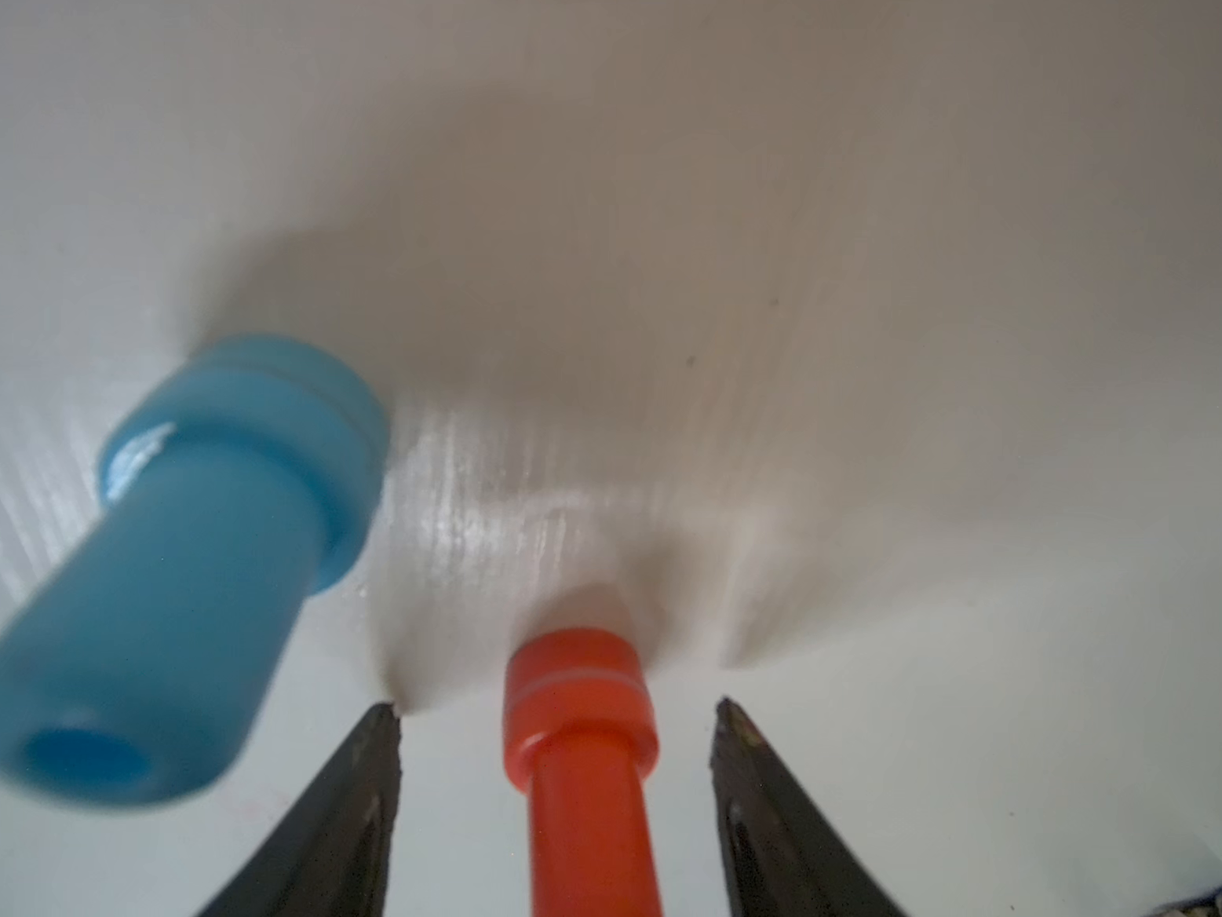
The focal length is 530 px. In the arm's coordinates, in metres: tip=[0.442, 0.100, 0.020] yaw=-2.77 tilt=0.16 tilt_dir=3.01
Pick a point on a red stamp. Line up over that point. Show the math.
Red stamp: at (574, 695)
Spot straight below the gripper: (551, 698)
Error right in the picture ≈ 0.002 m
Error up in the picture ≈ 0.019 m
Picture right, in the arm's axes = (cos(yaw), sin(yaw)) = (cos(-2.77), sin(-2.77)) = (-0.932, -0.363)
Picture up, in the arm's axes = (-sin(yaw), cos(yaw)) = (0.363, -0.932)
Move = error right × picture right + error up × picture up = 0.002 × (-0.932, -0.363) + 0.019 × (0.363, -0.932) = (0.005, -0.018) m
Target = tip + move = (0.442, 0.100) + (0.005, -0.018) = (0.447, 0.082) m
Length of the move = √(0.005² + (-0.018)²) = 0.019 m
Lined up before moving (within 0.02 m)? 0.019 < 0.02, so yes
